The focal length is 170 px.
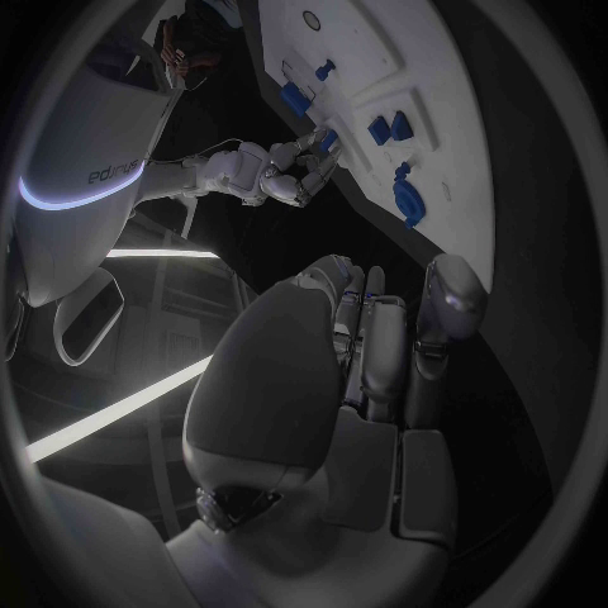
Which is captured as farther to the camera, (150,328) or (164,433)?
(150,328)

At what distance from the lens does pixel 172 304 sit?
8.077 feet

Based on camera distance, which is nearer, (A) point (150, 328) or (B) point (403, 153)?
(B) point (403, 153)

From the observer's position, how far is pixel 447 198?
14.4cm

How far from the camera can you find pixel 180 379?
4.044 ft

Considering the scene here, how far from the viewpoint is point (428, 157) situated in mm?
131

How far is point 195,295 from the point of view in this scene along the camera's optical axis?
274.9 cm

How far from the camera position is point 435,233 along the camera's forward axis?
222 mm

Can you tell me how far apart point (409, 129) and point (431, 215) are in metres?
0.123

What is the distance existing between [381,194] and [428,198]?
0.163 meters

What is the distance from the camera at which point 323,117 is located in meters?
0.266

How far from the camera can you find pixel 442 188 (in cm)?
14.1

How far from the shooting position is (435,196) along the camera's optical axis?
0.166m

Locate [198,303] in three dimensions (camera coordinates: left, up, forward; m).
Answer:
(1.928, 0.027, 2.745)

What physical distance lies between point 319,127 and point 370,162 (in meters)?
0.125

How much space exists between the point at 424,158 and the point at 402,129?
1.79 inches

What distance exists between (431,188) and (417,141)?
0.209 feet

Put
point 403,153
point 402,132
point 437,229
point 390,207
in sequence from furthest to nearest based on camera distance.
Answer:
1. point 390,207
2. point 437,229
3. point 403,153
4. point 402,132

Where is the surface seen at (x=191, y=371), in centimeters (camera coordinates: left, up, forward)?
(108.6, -50.5, 139.2)

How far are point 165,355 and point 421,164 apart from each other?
3215mm

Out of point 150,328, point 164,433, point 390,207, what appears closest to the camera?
point 390,207

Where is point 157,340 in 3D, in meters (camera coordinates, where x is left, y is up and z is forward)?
(2.387, -0.448, 2.161)
